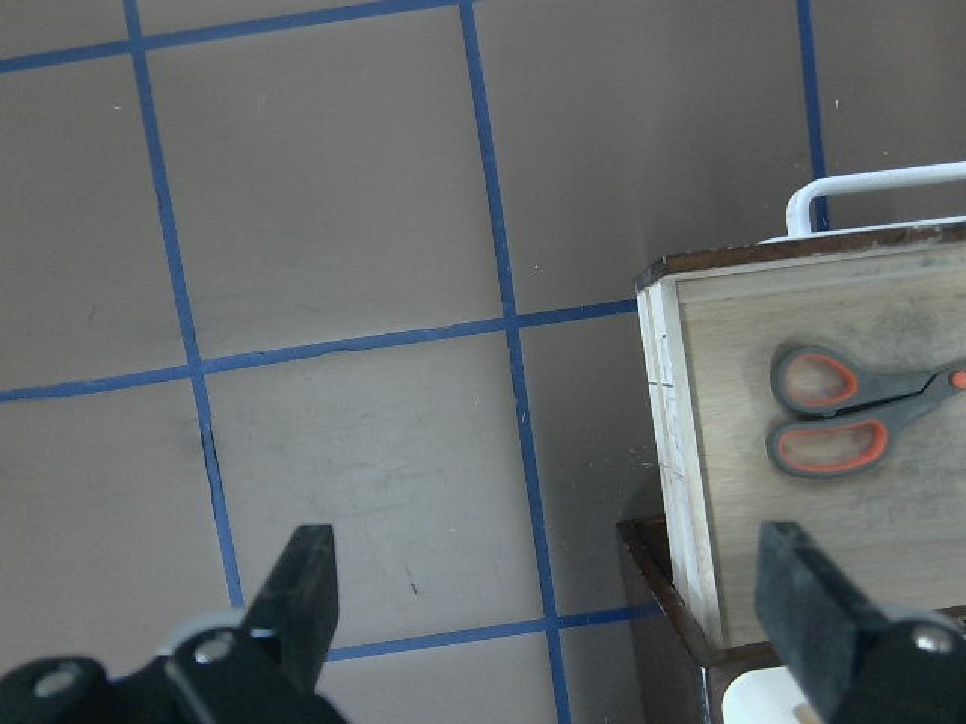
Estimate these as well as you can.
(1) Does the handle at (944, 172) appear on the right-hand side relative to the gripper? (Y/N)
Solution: Y.
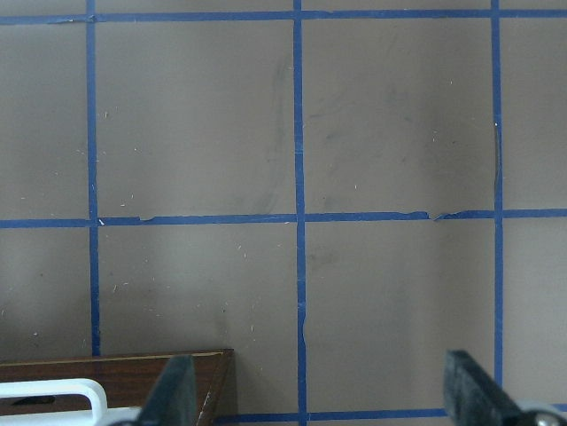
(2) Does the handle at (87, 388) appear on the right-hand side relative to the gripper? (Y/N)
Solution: N.
